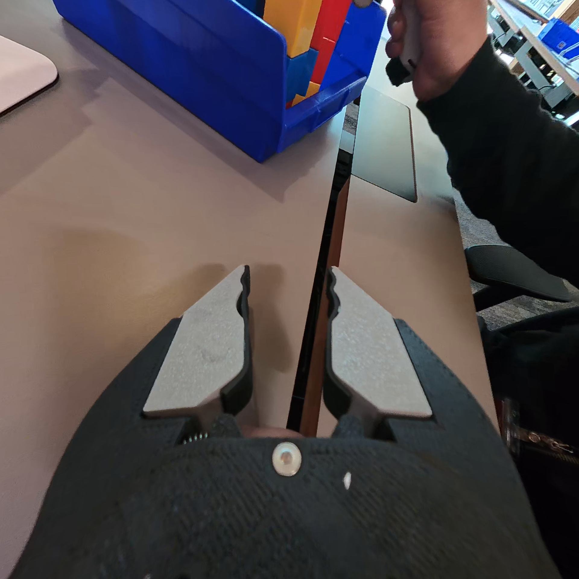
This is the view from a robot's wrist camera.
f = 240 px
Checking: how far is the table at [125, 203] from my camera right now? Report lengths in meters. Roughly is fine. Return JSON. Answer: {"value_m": 0.18}
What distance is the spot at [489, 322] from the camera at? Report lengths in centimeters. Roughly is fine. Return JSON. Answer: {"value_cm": 136}
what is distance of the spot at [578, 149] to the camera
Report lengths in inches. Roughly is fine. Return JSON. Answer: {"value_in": 10}
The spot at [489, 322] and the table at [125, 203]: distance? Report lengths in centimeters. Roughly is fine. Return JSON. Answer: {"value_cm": 173}
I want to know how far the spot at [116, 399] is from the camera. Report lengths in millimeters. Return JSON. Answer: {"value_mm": 64}
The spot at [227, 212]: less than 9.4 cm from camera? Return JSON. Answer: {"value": false}
